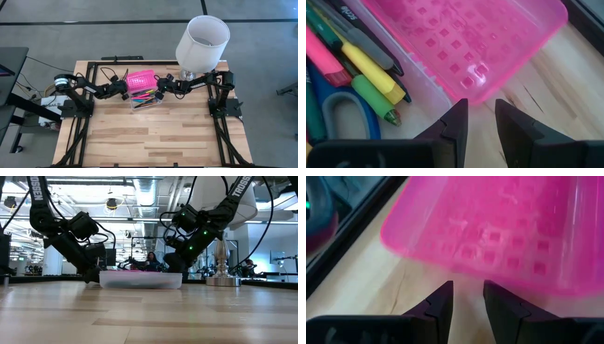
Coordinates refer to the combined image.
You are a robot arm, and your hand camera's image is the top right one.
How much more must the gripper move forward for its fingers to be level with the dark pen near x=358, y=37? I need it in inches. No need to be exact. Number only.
1

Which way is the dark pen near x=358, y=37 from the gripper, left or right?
left

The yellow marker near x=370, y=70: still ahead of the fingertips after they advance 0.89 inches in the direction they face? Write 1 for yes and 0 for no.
0

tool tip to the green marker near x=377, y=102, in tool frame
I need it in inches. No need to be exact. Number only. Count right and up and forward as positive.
[-3, 0, 0]

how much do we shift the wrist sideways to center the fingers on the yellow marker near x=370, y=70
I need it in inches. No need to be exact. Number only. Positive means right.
-3

